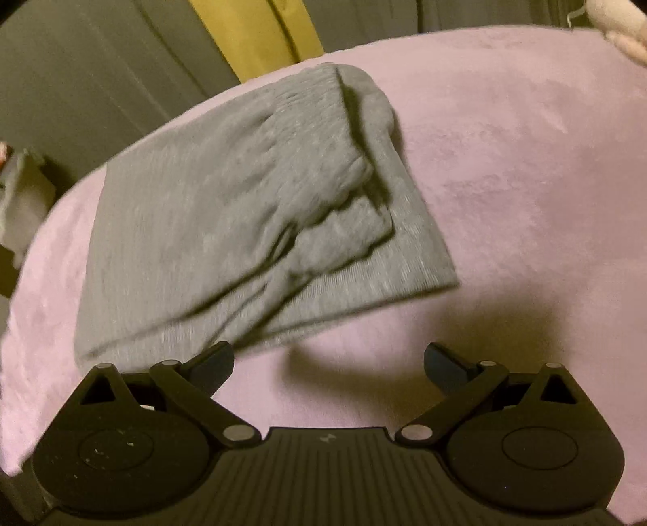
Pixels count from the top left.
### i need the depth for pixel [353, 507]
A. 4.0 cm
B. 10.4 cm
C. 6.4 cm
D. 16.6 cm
A

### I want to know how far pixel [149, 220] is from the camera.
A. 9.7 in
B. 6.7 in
A

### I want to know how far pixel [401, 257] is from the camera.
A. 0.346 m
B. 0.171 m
B

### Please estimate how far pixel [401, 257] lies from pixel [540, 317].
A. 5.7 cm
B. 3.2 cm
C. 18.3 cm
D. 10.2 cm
D

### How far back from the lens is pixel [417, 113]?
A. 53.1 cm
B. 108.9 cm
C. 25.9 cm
C

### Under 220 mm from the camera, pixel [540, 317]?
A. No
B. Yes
B

